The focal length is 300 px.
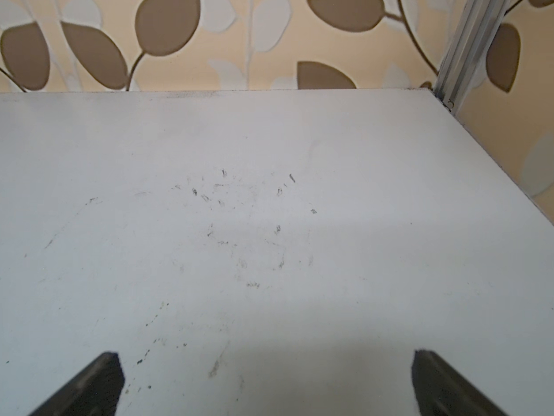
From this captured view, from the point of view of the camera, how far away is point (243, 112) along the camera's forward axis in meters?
0.402

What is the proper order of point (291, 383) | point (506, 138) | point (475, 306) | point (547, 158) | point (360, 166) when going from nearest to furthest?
point (291, 383) < point (475, 306) < point (360, 166) < point (547, 158) < point (506, 138)

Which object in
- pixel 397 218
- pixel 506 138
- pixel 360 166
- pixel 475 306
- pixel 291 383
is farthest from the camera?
pixel 506 138

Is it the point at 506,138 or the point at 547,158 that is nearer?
the point at 547,158

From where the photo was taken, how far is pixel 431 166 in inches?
12.75

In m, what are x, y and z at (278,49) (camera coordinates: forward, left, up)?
(0.441, -0.002, 0.223)

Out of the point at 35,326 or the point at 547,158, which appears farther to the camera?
the point at 547,158

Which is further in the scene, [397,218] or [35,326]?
[397,218]

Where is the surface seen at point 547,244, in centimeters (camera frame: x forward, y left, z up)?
(25.4, -22.2, -2.8)

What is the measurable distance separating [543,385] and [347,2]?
0.431m

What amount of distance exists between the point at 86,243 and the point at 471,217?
1.096 ft

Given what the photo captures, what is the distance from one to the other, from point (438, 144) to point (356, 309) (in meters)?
0.236

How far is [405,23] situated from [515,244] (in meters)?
0.328

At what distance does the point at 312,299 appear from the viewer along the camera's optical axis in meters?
0.215

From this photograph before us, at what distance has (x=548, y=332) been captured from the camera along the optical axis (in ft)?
0.668

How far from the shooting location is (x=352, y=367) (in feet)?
0.609

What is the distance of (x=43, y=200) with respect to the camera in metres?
0.277

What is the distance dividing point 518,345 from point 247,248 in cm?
19.1

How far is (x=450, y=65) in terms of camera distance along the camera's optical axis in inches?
18.12

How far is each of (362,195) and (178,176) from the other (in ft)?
0.611

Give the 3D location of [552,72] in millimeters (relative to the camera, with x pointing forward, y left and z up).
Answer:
(343, -310, 143)

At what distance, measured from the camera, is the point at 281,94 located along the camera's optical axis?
44.1 cm

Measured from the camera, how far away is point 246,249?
0.244m
